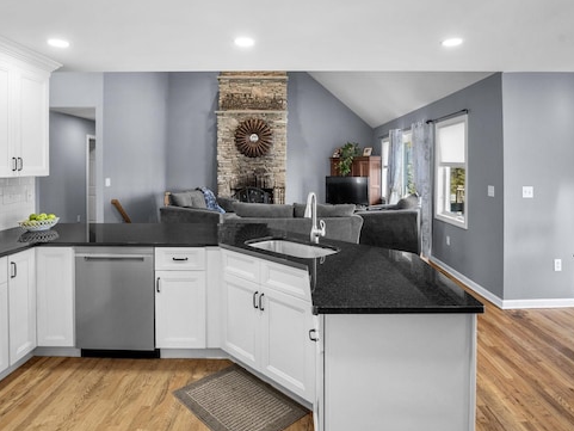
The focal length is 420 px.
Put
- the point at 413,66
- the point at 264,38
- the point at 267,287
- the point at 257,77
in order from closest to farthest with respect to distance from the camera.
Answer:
1. the point at 267,287
2. the point at 264,38
3. the point at 413,66
4. the point at 257,77

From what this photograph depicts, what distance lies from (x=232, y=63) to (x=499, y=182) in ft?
9.39

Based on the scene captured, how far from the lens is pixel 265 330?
2.49 meters

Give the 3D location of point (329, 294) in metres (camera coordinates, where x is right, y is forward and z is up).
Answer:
(0.17, 1.64, -0.31)

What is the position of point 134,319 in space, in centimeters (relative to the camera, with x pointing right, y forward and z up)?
(-107, 298, -72)

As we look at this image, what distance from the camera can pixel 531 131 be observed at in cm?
408

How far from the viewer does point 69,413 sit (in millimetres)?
2404

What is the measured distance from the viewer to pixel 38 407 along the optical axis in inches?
97.1

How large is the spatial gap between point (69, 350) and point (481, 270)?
401cm

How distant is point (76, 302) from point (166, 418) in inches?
45.2

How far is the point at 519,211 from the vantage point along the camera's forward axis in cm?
412

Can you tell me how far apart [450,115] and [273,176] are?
4229 millimetres

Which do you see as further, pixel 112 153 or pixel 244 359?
pixel 112 153

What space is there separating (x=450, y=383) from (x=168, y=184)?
804 cm

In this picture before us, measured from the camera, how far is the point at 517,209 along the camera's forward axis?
412 centimetres

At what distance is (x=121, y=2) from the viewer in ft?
7.85

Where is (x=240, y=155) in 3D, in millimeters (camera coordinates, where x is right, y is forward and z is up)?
(-963, 8705, 1247)

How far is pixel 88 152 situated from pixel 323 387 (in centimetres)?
740

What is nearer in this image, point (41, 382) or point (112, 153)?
point (41, 382)

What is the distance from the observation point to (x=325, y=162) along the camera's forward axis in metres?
9.30

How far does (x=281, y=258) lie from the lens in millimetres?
2276

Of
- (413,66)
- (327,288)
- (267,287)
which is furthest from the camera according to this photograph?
(413,66)
